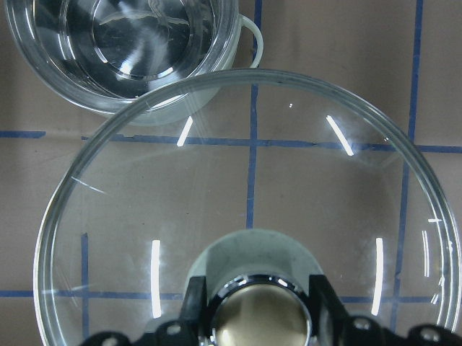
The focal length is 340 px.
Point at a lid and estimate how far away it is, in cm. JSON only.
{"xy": [286, 154], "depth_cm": 49.9}
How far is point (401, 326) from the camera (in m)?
0.53
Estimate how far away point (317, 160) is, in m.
0.50
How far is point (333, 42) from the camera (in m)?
0.49
